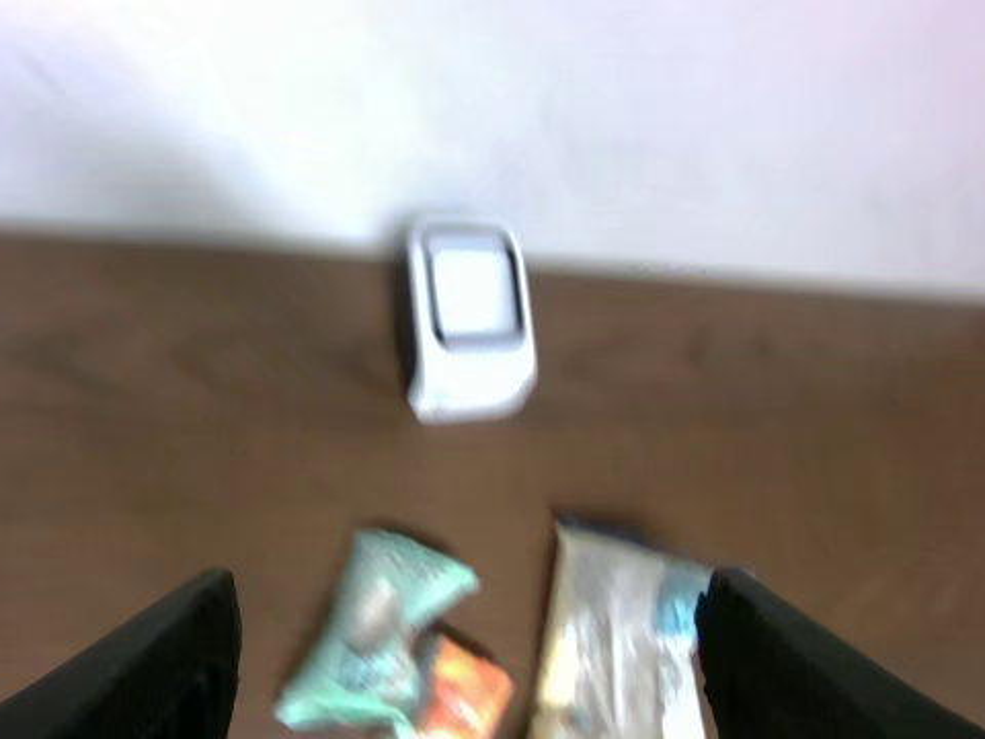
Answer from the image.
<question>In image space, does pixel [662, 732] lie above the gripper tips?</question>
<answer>No</answer>
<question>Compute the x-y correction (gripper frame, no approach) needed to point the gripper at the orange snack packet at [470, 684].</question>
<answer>Right: 0.4 cm, then down: 26.9 cm</answer>
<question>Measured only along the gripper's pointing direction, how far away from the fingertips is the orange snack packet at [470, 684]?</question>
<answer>Approximately 20.1 cm</answer>
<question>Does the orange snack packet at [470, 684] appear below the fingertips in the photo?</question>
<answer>Yes</answer>
